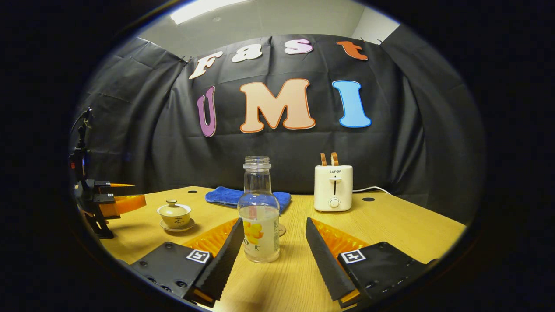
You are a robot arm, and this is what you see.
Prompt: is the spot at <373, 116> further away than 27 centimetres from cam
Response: yes

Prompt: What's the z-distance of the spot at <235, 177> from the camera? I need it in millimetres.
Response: 765 millimetres

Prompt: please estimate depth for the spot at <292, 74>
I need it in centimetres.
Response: 65.2 centimetres

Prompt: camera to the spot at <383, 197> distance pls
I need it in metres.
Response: 0.446 metres

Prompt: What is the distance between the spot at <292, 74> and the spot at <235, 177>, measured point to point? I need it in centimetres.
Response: 73.6 centimetres

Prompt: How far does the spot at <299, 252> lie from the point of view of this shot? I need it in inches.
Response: 7.6 inches

